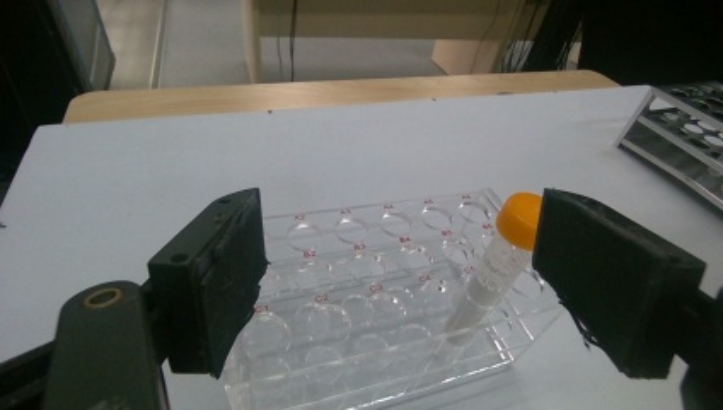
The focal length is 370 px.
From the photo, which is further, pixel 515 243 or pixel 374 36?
pixel 374 36

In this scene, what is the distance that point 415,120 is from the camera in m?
0.414

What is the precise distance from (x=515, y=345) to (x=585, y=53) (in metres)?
1.524

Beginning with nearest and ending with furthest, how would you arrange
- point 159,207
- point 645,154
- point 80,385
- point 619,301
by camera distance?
point 80,385 → point 619,301 → point 159,207 → point 645,154

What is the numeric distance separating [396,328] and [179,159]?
253 mm

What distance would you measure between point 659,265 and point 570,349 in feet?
0.664

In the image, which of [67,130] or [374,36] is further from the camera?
[374,36]

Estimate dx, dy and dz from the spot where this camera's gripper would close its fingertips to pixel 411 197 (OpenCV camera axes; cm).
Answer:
(3.4, -0.9, 20.7)

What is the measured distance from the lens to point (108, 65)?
5.102 ft

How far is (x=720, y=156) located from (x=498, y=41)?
1.530 m

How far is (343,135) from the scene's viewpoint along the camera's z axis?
37.3 centimetres

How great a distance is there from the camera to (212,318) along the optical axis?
68mm

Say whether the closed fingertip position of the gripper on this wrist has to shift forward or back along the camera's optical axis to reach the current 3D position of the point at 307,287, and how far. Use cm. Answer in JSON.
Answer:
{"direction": "forward", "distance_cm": 4.7}

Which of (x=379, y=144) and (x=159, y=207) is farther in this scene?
(x=379, y=144)

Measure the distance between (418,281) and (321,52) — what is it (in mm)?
2241

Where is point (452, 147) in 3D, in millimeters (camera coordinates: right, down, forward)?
(95, -59, 383)

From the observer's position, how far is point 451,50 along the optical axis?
2.034 meters

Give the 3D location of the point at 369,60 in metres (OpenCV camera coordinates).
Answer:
(0.047, -0.850, 2.178)

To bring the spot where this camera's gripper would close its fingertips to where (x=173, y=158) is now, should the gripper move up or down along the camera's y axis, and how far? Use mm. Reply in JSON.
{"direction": "up", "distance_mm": 42}

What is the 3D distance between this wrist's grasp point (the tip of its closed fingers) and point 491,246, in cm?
5.6

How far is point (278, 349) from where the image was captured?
0.449 ft

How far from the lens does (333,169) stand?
332 mm

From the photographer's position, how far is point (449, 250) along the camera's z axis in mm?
187

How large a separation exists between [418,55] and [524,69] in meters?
0.975

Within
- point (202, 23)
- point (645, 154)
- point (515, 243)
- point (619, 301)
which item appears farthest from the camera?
point (202, 23)

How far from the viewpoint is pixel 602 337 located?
7.6cm

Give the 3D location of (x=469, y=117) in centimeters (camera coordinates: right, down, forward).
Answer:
(12.7, -10.3, 43.4)
